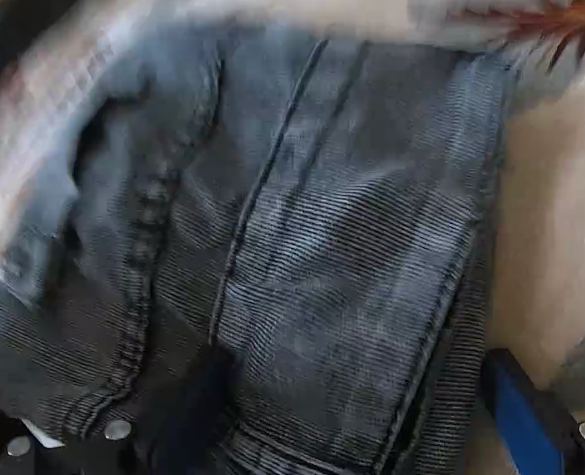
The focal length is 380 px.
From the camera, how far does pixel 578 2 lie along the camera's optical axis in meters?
0.142

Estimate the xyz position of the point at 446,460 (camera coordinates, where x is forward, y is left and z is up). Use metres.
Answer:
(0.080, -0.037, -0.057)

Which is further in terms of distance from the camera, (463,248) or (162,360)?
(162,360)

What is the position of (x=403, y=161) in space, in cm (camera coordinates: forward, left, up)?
(11.0, -3.3, 2.3)

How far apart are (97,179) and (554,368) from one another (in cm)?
18.3

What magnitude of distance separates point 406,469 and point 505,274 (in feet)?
0.221

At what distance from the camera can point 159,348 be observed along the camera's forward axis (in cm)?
11.8

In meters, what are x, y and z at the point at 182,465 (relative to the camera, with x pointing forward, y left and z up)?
(0.074, 0.027, -0.051)

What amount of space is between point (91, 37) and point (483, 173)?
557mm

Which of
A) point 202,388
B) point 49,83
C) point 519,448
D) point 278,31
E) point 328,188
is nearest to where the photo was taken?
point 519,448

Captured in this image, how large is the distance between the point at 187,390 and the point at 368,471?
0.159 feet

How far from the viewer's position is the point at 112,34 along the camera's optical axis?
41.2cm

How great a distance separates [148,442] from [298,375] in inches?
1.73

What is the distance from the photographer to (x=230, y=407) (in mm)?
99

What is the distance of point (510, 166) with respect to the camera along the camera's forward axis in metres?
0.123

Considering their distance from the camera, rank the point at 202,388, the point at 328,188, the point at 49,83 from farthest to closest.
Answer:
1. the point at 49,83
2. the point at 328,188
3. the point at 202,388

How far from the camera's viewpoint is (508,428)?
0.074 m

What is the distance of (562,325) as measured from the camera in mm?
91

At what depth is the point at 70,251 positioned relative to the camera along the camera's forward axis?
146 millimetres

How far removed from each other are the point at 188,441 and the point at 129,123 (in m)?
0.133

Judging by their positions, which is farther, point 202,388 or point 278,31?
point 278,31

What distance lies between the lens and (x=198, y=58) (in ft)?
0.529

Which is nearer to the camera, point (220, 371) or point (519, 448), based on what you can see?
point (519, 448)
